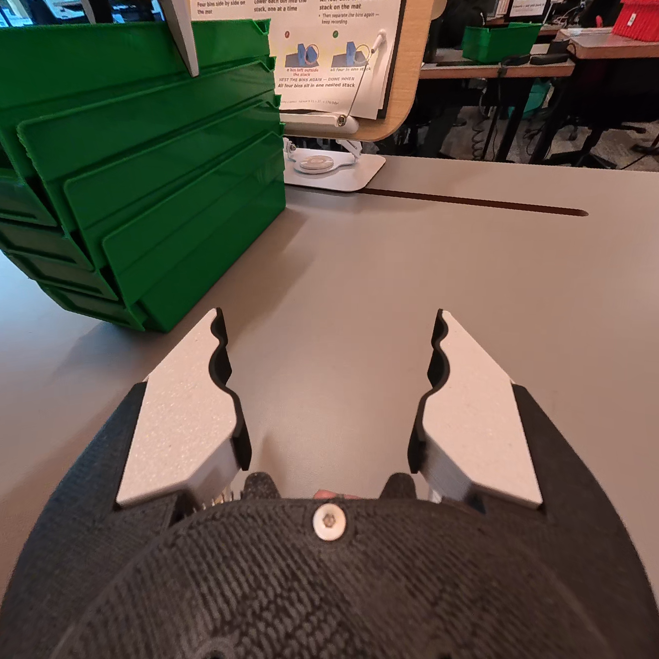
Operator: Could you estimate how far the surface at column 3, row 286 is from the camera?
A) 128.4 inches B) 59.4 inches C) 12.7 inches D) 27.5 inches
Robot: C) 12.7 inches
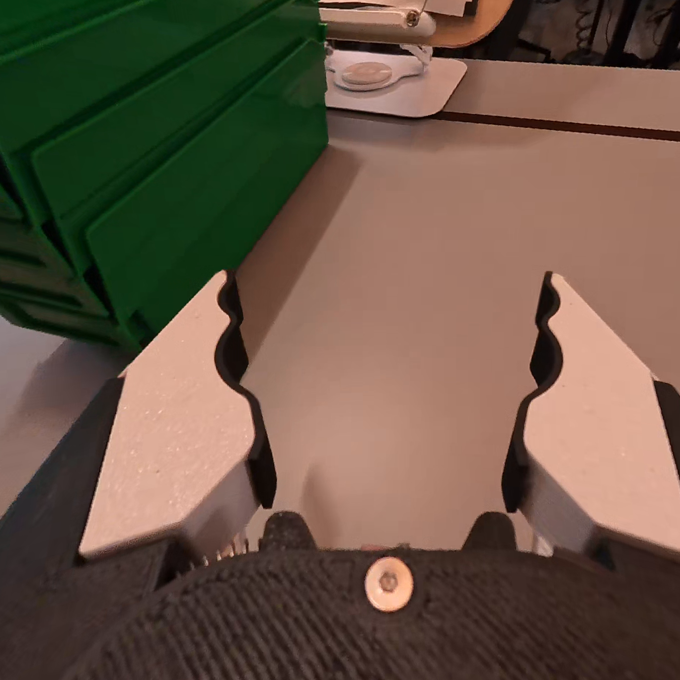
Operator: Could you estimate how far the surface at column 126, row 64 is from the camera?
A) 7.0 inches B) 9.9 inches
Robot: A) 7.0 inches
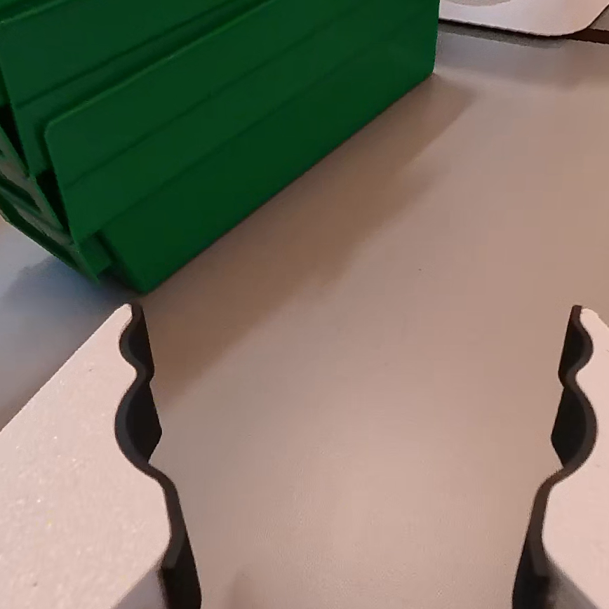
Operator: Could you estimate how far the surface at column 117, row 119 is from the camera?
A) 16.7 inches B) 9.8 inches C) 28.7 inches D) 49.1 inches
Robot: B) 9.8 inches
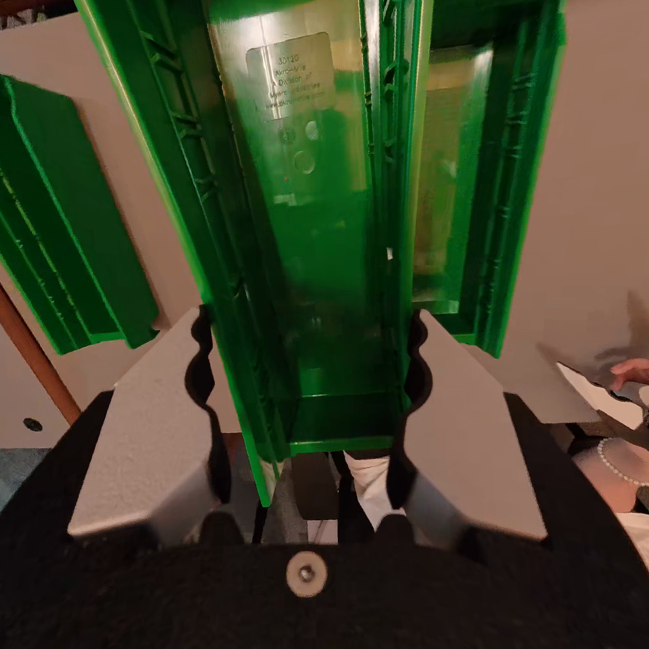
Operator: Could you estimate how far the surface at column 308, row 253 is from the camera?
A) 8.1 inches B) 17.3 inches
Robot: A) 8.1 inches
